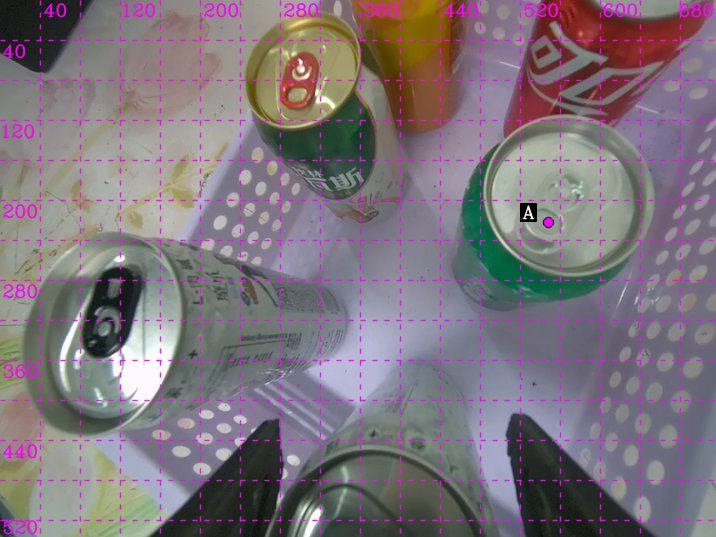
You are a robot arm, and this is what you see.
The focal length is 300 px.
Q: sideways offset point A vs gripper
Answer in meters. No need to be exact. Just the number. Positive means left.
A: -0.05
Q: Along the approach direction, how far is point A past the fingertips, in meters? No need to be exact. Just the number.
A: 0.04
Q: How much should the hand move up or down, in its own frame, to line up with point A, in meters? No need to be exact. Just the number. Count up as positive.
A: 0.05
